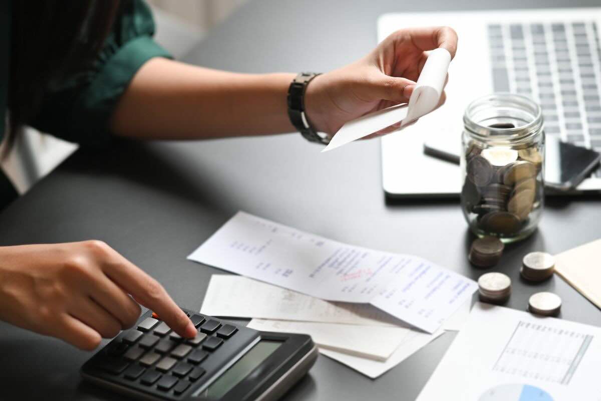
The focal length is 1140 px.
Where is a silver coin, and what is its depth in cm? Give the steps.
Location: (499, 156)
Edge pixels: (480, 154), (517, 156)
Size in the image = √((517 − 480)² + (156 − 154)²) = 37 px
True size ≈ 2.5 cm
Distance = focal length × true size ÷ size in the image = 1140 × 2.5 ÷ 37 = 77.0 cm
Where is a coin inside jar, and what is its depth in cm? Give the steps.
Location: (501, 222)
Edge pixels: (480, 221), (519, 224)
Size in the image = √((519 − 480)² + (224 − 221)²) = 39 px
True size ≈ 2.8 cm
Distance = focal length × true size ÷ size in the image = 1140 × 2.8 ÷ 39 = 81.8 cm
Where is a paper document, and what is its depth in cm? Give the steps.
Location: (337, 269)
Edge pixels: (207, 240), (465, 301)
Size in the image = √((465 − 207)² + (301 − 240)²) = 265 px
True size ≈ 18.7 cm
Distance = focal length × true size ÷ size in the image = 1140 × 18.7 ÷ 265 = 80.4 cm
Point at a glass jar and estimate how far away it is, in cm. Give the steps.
Location: (503, 166)
Edge pixels: (503, 93), (503, 241)
Size in the image = 241 − 93 = 148 px
True size ≈ 10.3 cm
Distance = focal length × true size ÷ size in the image = 1140 × 10.3 ÷ 148 = 79.3 cm
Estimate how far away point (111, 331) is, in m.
0.726
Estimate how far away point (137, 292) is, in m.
0.722
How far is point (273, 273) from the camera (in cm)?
81.0
